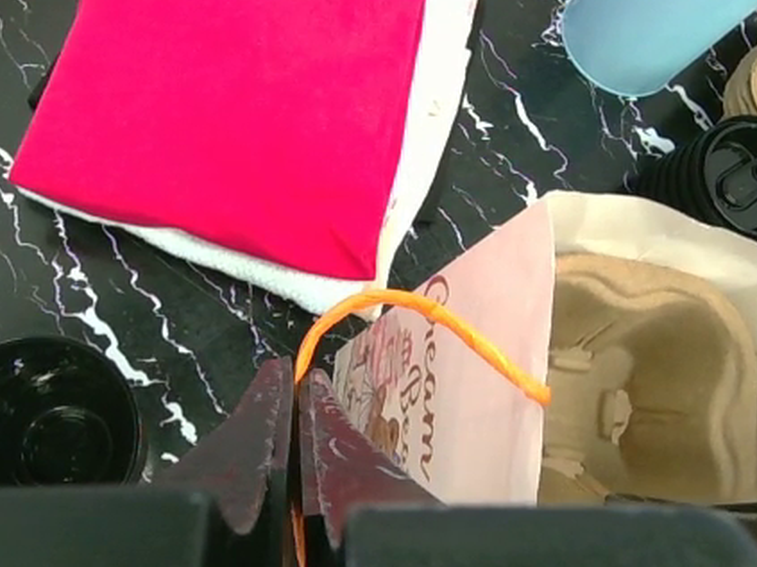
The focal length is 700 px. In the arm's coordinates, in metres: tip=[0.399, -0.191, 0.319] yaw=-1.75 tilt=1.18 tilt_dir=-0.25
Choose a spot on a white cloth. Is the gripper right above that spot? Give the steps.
White cloth: pixel (442, 29)
Going straight down, the gripper lands at: (220, 469)
Offset right in the picture ~ 0.140 m
Offset up in the picture ~ 0.304 m
Picture right, in the arm's axes = (cos(yaw), sin(yaw)) = (cos(-1.75), sin(-1.75)) = (-0.178, -0.984)
Picture up, in the arm's axes = (-sin(yaw), cos(yaw)) = (0.984, -0.178)
Move = offset right * picture right + offset up * picture up = 0.140 * (-0.178, -0.984) + 0.304 * (0.984, -0.178) = (0.274, -0.192) m
Goal = tip + move = (0.399, -0.191) + (0.274, -0.192) = (0.673, -0.383) m
Distance to move = sqrt(0.274**2 + (-0.192)**2) = 0.335 m
Lined up (within 0.02 m)? 0.335 >= 0.02, so no
